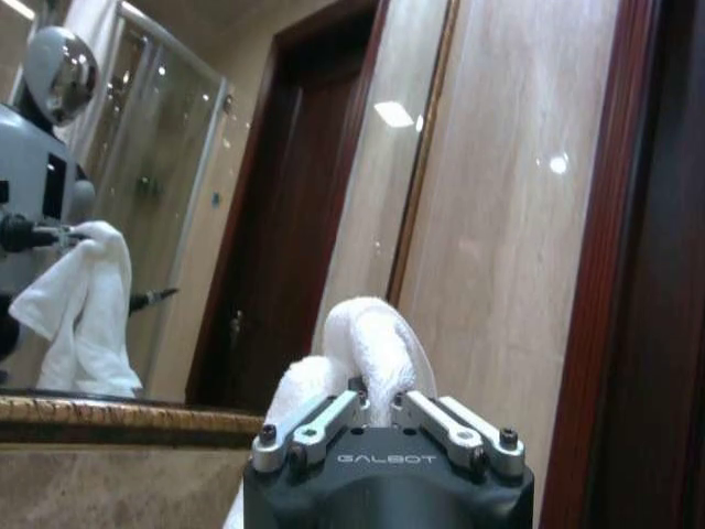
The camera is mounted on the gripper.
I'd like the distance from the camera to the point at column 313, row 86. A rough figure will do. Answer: About 1.62 meters.
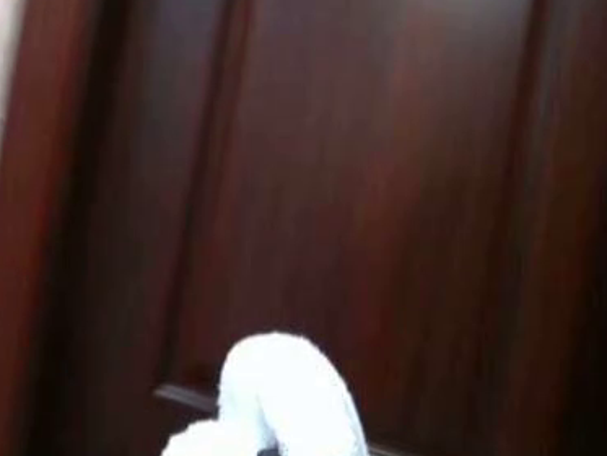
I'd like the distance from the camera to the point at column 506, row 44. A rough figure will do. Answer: About 0.75 meters.
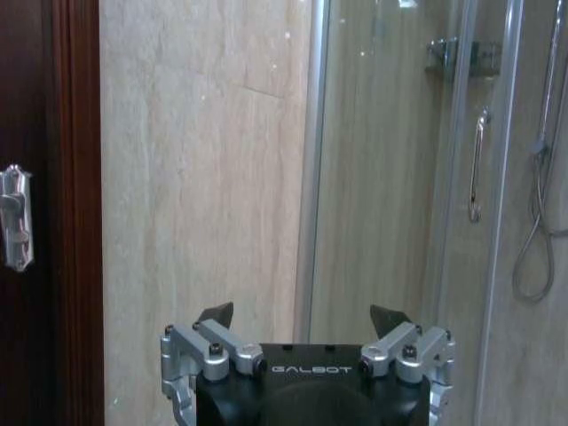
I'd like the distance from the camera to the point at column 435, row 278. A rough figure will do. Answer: About 0.58 meters.
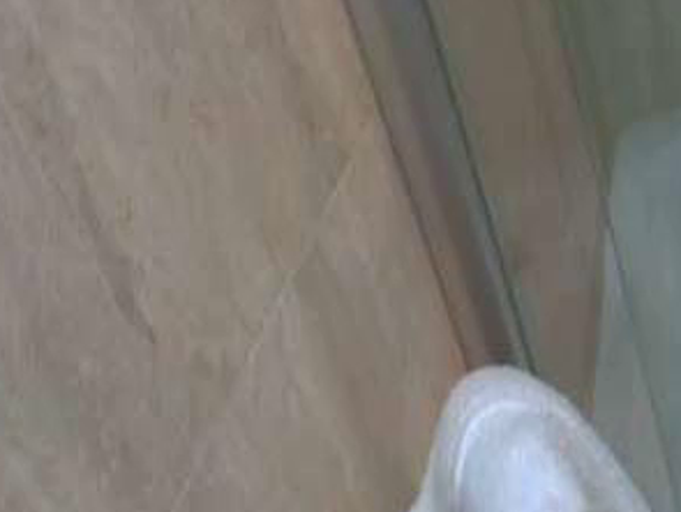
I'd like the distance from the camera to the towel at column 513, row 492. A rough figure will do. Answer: About 0.19 meters.
